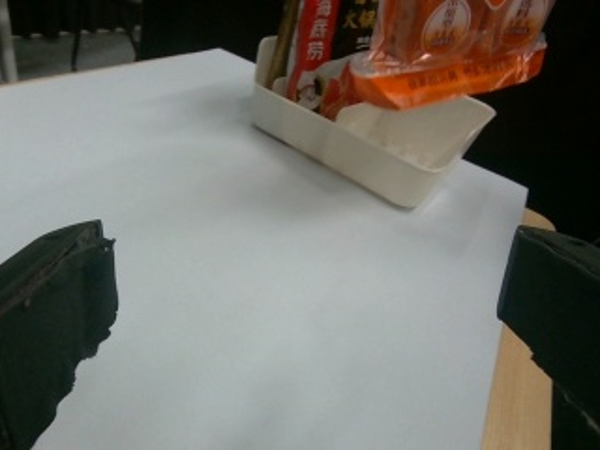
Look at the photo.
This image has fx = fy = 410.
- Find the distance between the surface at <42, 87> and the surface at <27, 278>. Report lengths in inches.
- 17.0 in or so.
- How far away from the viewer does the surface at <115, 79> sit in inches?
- Approximately 18.1 in.
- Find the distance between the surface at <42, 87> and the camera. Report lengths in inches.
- Around 15.7 in.
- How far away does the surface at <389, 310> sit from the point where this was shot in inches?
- It's about 11.6 in away.
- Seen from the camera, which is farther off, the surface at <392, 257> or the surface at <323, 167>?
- The surface at <323, 167>, it's more distant.
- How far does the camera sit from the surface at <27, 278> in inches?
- Its depth is about 2.5 in.
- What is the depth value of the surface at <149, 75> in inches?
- Depth: 19.6 in.
